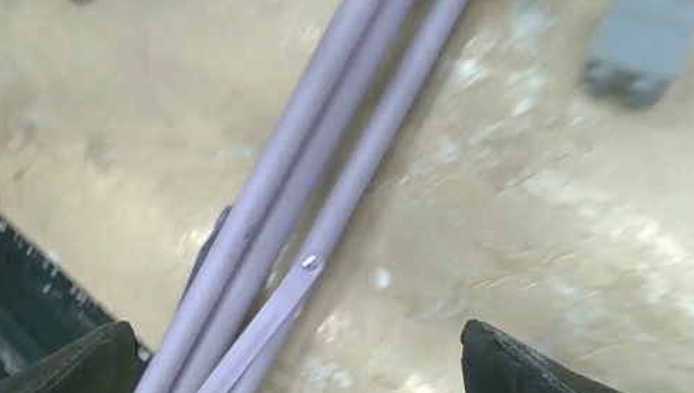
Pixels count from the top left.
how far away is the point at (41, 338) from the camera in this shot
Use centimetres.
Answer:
Roughly 34.6 cm.
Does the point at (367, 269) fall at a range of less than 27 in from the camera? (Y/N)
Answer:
Y
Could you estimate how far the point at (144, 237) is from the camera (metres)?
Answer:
Around 0.337 m.
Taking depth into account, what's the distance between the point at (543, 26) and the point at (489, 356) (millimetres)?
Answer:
Roughly 199 mm in a straight line.
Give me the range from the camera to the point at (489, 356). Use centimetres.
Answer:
The camera is 12.7 cm from the point at (489, 356).
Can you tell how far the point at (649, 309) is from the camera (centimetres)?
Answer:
Depth: 25.7 cm.
